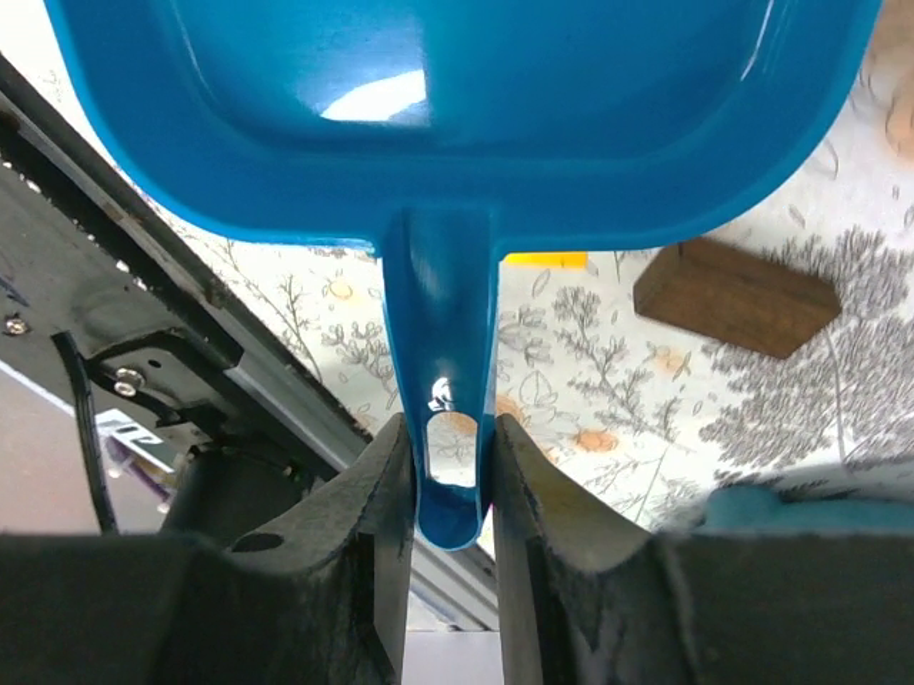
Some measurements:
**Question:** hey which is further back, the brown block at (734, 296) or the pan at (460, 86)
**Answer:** brown block

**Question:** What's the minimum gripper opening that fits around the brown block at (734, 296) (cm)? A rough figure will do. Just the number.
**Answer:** 3

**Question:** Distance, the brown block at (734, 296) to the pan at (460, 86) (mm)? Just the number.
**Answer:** 131

